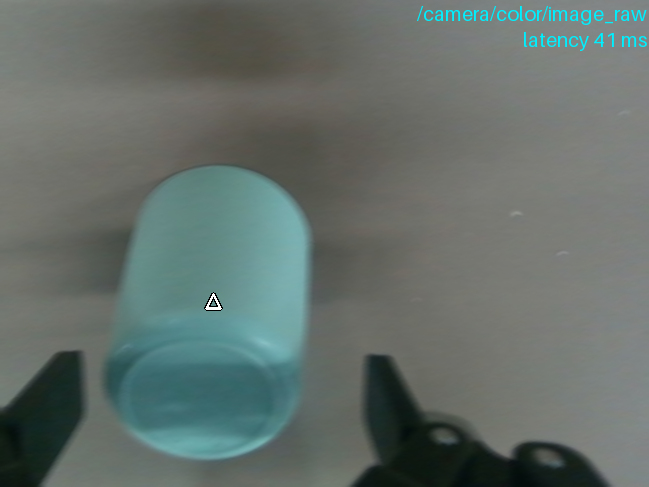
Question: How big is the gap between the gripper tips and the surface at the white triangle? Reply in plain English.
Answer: About 4.6 cm from the surface at the white triangle.

